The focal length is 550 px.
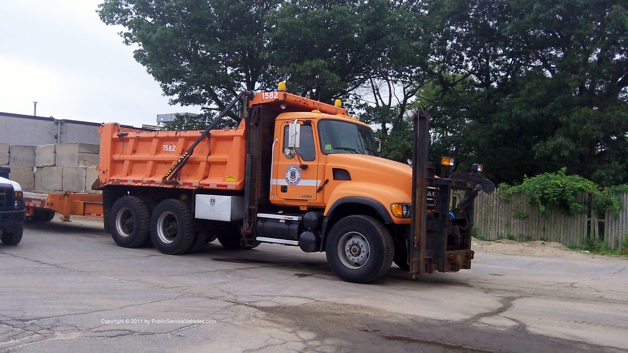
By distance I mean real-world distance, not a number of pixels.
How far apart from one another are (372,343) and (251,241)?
17.3ft

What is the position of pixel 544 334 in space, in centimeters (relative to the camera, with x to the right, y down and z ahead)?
(258, 177, 620)

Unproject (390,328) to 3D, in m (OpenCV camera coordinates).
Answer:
(0.87, 1.72, 6.26)

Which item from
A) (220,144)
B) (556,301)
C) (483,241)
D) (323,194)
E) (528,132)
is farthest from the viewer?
(528,132)

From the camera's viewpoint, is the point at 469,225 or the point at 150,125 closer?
the point at 469,225

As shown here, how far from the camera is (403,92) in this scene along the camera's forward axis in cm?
2541

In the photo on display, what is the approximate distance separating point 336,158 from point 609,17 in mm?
12983

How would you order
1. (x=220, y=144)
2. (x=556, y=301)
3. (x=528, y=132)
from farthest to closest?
(x=528, y=132), (x=220, y=144), (x=556, y=301)

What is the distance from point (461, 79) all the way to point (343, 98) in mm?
5044

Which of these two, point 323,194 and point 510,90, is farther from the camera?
point 510,90

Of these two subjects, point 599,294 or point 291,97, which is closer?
point 599,294

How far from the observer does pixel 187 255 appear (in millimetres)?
11719

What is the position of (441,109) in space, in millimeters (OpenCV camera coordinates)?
(5235, -2745, 22719)

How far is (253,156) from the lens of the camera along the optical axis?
1055cm

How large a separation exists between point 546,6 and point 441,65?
5.64 m

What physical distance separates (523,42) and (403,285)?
1498 cm

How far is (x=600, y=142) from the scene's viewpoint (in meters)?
18.3

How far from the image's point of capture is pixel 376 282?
8984mm

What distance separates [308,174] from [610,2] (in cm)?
1366

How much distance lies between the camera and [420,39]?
22.2 m

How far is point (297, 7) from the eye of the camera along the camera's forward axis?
20.3m

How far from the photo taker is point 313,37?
66.3 ft

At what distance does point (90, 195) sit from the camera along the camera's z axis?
1449 centimetres
